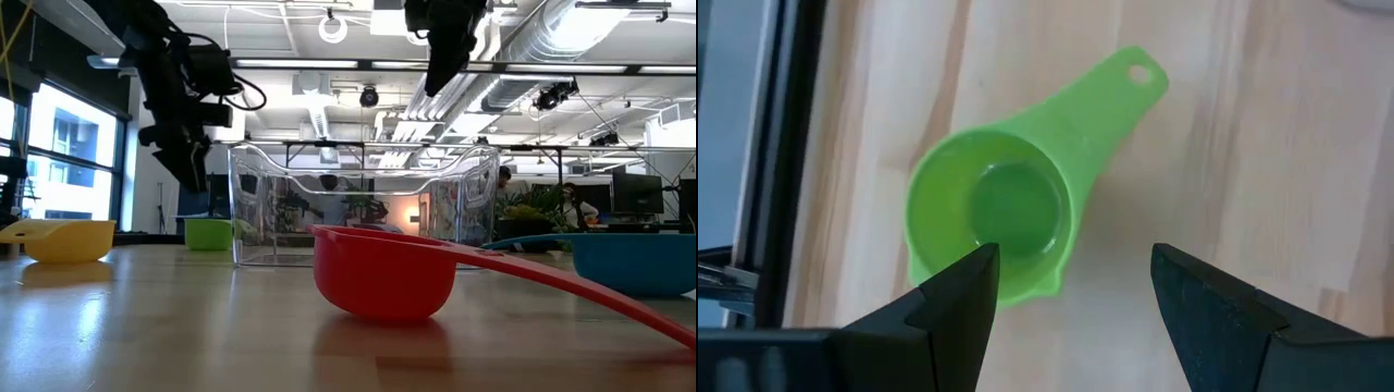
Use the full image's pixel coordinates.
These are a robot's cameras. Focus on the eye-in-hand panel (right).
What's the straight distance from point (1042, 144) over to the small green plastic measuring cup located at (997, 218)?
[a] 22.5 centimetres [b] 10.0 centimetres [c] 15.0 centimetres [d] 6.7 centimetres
d
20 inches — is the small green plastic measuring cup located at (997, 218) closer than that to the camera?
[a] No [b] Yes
b
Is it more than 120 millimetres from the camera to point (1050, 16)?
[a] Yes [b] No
a
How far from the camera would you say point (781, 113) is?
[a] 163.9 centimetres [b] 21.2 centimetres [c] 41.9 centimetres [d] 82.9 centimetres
b
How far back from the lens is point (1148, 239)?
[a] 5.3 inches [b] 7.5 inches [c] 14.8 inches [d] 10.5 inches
b
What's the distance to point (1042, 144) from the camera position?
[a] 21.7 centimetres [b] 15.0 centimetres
b
